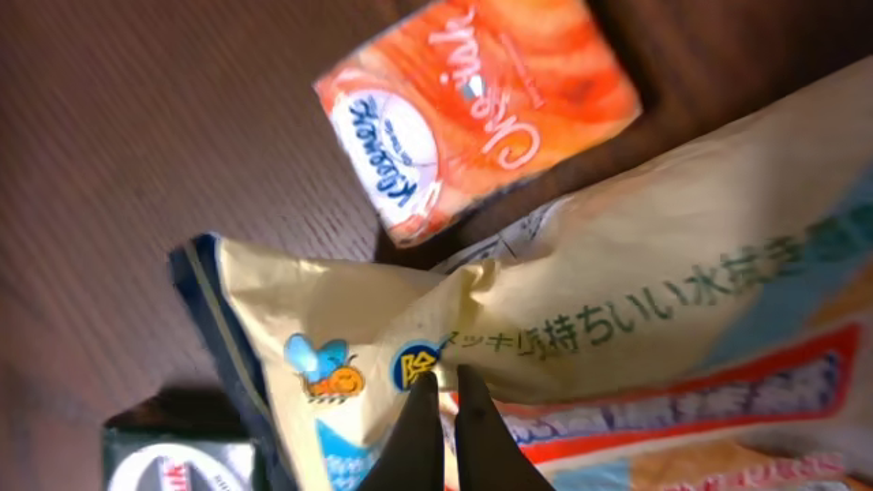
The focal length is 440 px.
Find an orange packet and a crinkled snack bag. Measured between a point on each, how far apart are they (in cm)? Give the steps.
Orange packet: pixel (486, 89), depth ≈ 10.8 cm
Crinkled snack bag: pixel (692, 268), depth ≈ 9.8 cm
Offset across the image ≈ 6.2 cm
Depth offset = 10.8 - 9.8 = 1.0 cm
Distance = √(offset across the image² + depth offset²) = √(6.2² + 1.0²) = 6.3 cm
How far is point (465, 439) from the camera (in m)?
0.067
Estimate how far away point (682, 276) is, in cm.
9.8
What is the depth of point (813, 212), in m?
0.095
